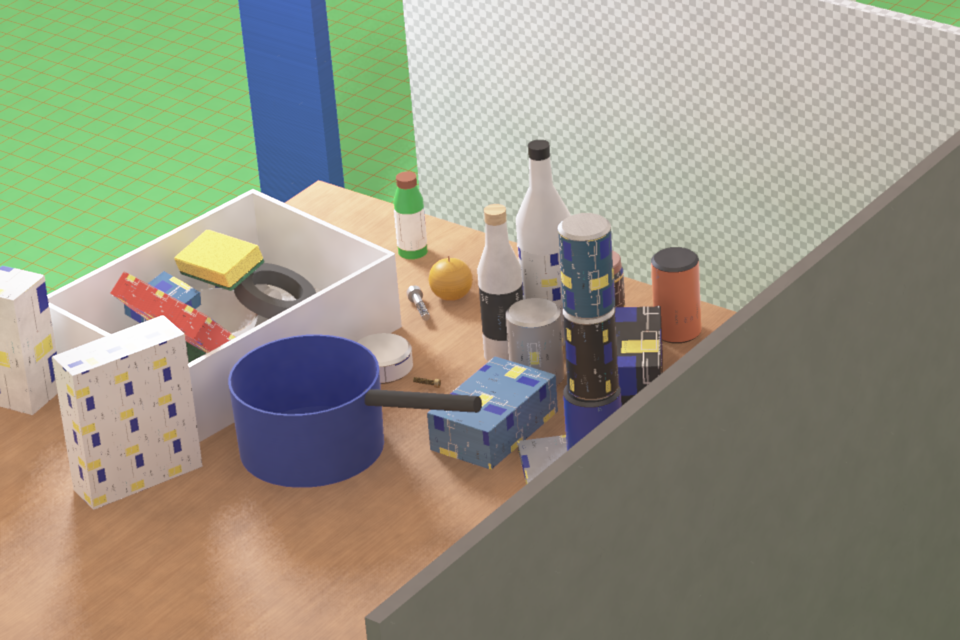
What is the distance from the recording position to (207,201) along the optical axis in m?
6.649

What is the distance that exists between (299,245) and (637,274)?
1.984 ft

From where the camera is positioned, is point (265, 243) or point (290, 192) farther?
point (290, 192)

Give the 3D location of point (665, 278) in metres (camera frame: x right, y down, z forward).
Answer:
(0.255, -0.057, 4.339)

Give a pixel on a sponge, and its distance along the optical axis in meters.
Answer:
(219, 260), 4.444 meters

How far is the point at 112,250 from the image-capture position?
649.7 centimetres

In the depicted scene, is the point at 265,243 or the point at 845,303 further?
the point at 265,243

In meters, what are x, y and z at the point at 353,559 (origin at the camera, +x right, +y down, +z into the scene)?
(-0.160, 0.303, 4.005)

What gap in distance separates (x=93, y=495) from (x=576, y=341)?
2.198 feet

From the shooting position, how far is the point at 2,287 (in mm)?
4284

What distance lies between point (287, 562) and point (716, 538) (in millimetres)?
572

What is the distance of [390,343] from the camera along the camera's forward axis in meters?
4.379

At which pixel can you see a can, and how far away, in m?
[536,336], 4.262 m

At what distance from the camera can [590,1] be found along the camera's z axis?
185.09 inches

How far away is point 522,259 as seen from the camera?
435.4cm

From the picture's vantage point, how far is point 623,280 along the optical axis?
172.56 inches

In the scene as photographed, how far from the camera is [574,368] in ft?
13.232

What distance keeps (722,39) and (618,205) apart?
1.275 feet
